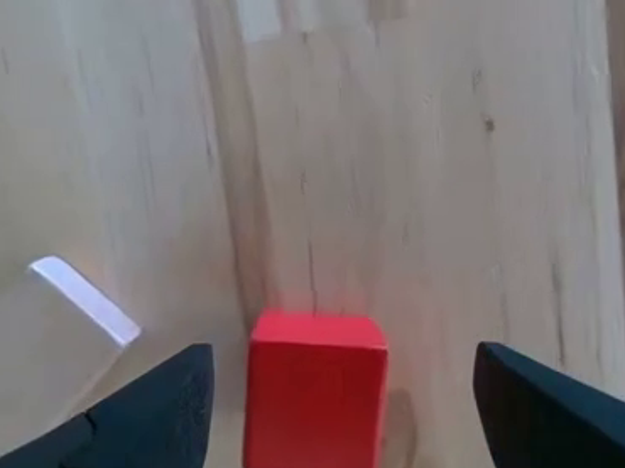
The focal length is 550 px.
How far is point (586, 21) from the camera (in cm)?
13.3
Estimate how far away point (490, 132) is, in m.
0.137
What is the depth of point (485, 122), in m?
0.136
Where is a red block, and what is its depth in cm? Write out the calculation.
Pixel: (318, 355)
Endpoints: (246, 392), (385, 400)
Size in pixels = √((385 - 246)² + (400 - 392)²) = 139 px
True size ≈ 2.9 cm
Depth = focal length × true size / size in pixels = 550 × 2.9 / 139 = 11.5 cm
